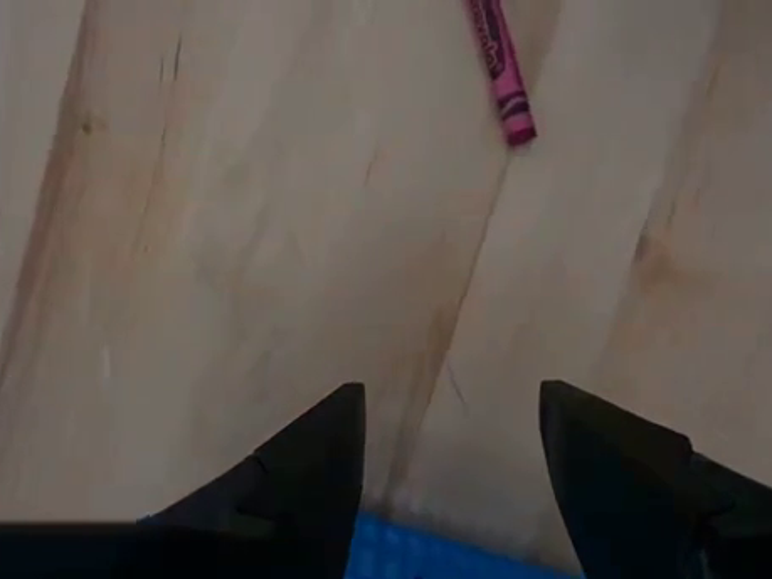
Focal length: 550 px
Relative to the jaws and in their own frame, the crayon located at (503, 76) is 2 cm right, 6 cm up and 8 cm forward.
